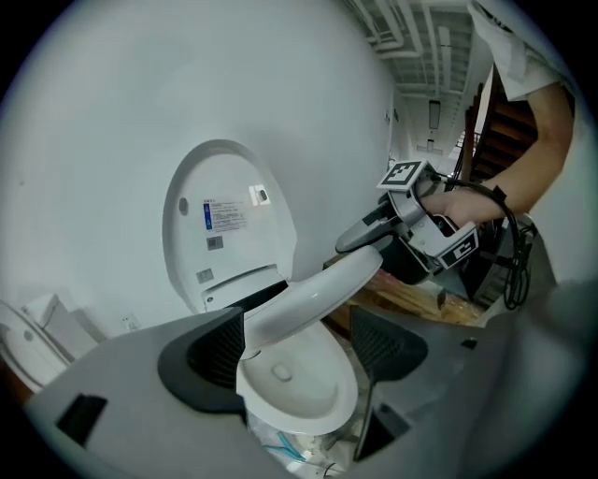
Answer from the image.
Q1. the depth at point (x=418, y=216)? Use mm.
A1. Its depth is about 137 mm.

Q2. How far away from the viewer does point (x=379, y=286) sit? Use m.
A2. Roughly 0.963 m.

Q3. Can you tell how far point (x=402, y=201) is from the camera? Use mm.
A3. It's about 151 mm away.

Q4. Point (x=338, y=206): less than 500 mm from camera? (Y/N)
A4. N

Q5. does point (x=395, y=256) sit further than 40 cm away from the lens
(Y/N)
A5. N

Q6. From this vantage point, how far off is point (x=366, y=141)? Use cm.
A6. Around 103.5 cm.

